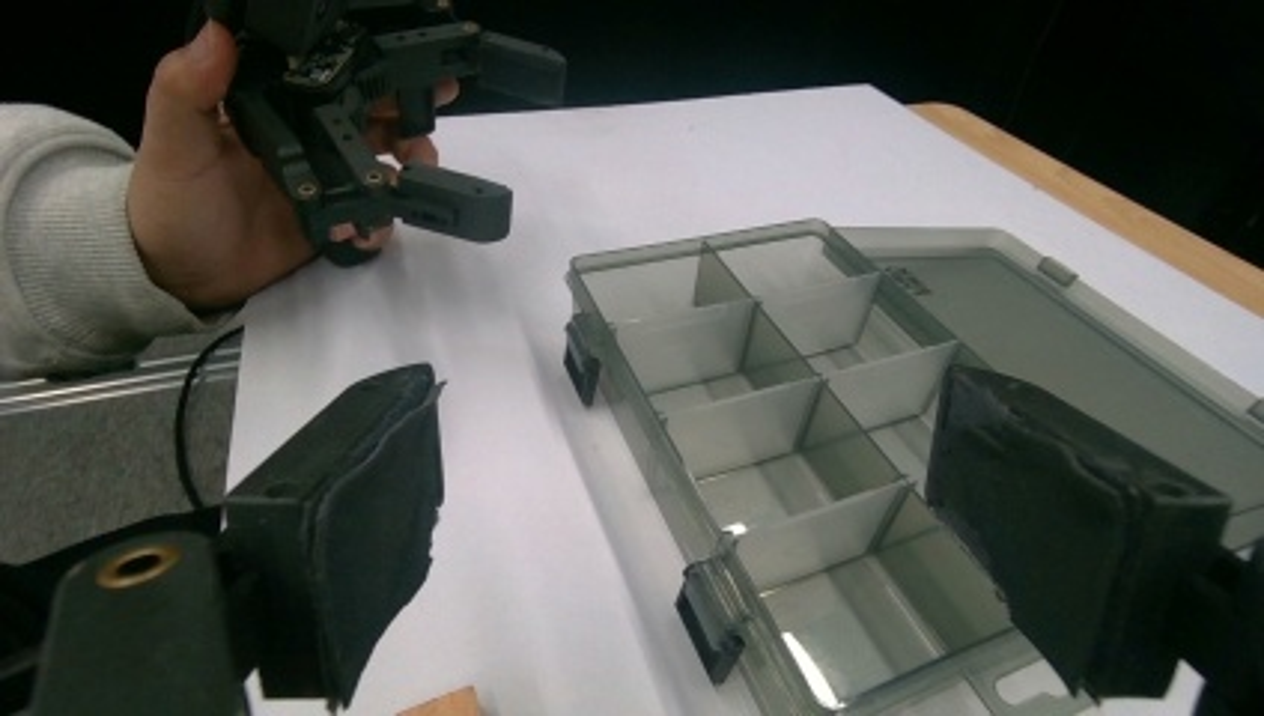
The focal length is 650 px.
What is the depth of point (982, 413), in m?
0.084
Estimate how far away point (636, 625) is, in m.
0.203
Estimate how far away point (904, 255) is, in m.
0.351
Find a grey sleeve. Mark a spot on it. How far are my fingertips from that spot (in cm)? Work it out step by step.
Where the fingertips would meet: pixel (682, 395), depth ≈ 11.2 cm
Grey sleeve: pixel (84, 308), depth ≈ 27.8 cm
Forward = object depth − fingertip depth = 27.8 − 11.2 = 16.6 cm
Right of the fingertips ≈ -24.5 cm
Down from the fingertips ≈ -2.8 cm
Distance = √(forward² + right² + down²) = √(16.6² + (-24.5)² + (-2.8)²) = 29.7 cm
